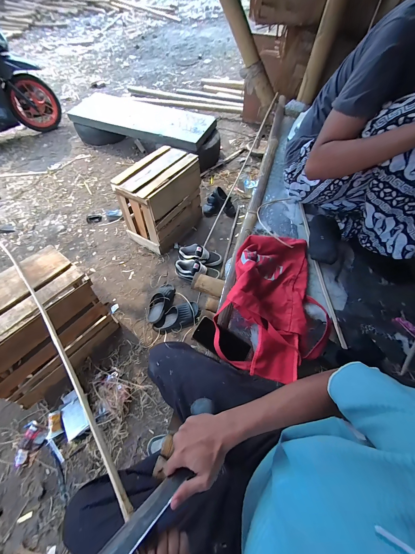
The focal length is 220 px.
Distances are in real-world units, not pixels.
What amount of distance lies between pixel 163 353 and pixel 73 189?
1894 mm

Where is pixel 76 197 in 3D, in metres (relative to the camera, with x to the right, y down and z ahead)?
(-1.083, -0.659, 1.815)

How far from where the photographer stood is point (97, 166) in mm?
2003

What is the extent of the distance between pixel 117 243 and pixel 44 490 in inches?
49.48

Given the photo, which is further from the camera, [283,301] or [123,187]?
[123,187]

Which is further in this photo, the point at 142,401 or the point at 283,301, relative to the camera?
the point at 142,401

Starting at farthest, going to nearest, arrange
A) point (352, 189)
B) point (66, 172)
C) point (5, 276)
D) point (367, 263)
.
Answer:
point (66, 172) > point (5, 276) > point (367, 263) > point (352, 189)

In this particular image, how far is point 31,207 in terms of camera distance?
1728mm

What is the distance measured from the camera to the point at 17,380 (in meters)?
0.90

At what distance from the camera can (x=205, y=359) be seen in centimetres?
57.4

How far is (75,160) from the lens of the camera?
204.6cm

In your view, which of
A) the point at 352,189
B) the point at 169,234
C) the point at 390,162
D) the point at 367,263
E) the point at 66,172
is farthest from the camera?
the point at 66,172

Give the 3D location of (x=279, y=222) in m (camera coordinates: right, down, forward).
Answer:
(0.282, -0.213, 0.862)

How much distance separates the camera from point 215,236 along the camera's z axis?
5.063 feet

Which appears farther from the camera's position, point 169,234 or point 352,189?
point 169,234

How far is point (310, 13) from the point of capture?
1015 mm

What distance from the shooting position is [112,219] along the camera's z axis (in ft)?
5.45

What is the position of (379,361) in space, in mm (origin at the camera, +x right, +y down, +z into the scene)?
(491, 240, 625)

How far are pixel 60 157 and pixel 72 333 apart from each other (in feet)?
6.35

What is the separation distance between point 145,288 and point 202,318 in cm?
75.5

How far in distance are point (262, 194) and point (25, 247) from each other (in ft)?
5.31

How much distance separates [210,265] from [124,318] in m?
0.58

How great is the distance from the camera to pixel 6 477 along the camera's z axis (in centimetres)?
87.4
